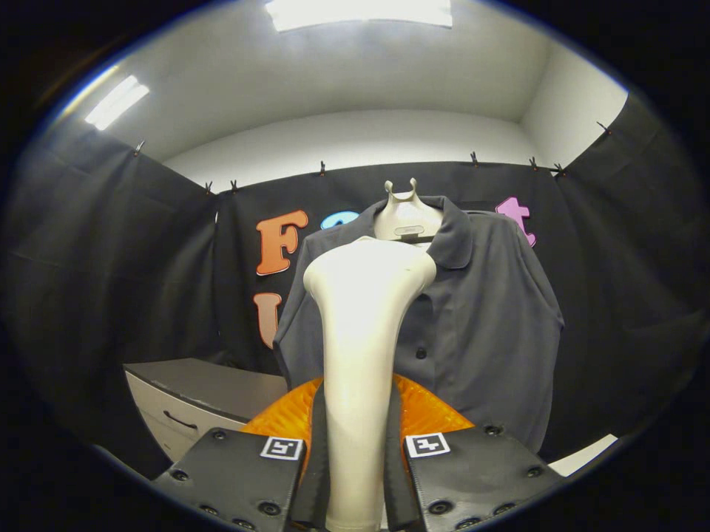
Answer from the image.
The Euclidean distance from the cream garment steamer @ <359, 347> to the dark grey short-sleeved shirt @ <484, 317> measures eleven inches.
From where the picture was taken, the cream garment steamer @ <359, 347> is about five inches away.
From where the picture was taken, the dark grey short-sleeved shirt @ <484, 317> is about thirteen inches away.
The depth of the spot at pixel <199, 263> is forty-three inches.
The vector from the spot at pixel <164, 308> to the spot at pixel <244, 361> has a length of twenty-one inches.
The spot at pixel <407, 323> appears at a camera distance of fourteen inches.
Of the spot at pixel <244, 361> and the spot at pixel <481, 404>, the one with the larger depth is the spot at pixel <244, 361>.
